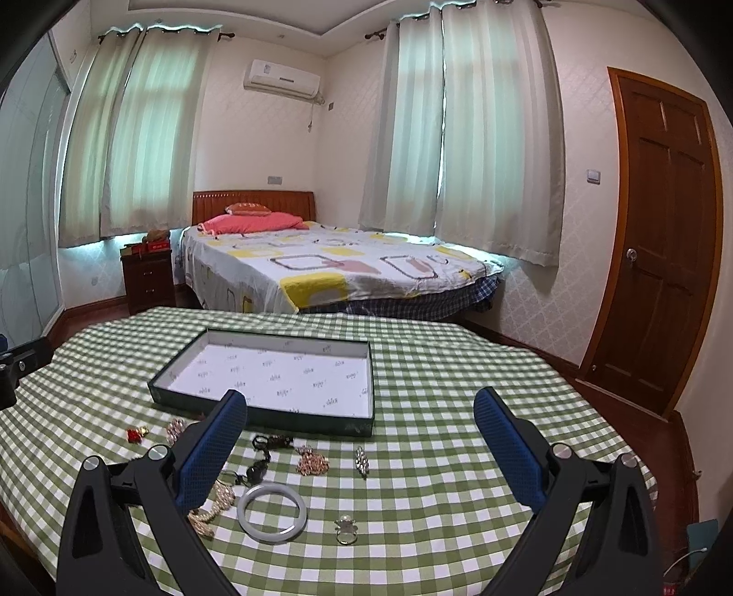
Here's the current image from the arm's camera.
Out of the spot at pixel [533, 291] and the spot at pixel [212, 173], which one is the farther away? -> the spot at pixel [212, 173]
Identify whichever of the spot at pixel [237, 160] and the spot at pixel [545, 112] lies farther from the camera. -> the spot at pixel [237, 160]
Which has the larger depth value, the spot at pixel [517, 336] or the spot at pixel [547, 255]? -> the spot at pixel [517, 336]
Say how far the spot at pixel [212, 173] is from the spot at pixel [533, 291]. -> 2.89 m
